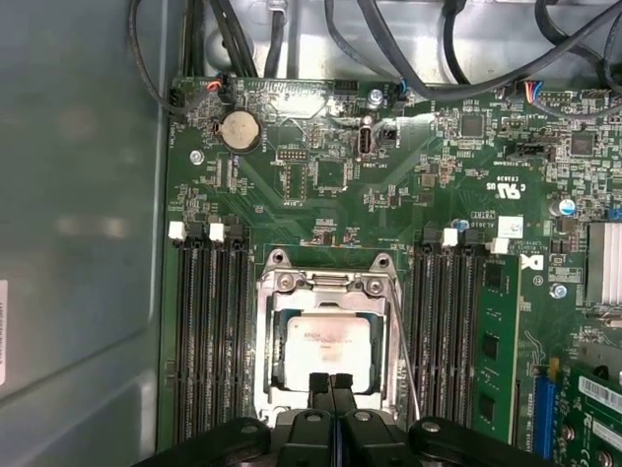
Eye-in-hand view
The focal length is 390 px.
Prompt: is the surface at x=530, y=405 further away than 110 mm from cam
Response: yes

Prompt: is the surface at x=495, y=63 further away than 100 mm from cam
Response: yes

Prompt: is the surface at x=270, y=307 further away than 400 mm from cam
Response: no

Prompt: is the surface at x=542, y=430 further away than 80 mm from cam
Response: yes

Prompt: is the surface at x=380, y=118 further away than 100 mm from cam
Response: yes

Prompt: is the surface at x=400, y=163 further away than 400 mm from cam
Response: no

